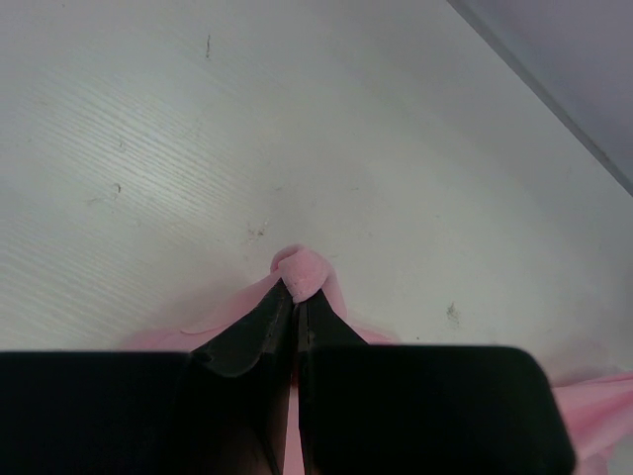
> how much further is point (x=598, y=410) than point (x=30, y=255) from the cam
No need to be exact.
Just about 188mm.
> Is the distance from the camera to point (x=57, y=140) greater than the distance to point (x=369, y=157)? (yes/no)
No.
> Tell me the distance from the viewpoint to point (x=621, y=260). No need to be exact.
Roughly 466mm.
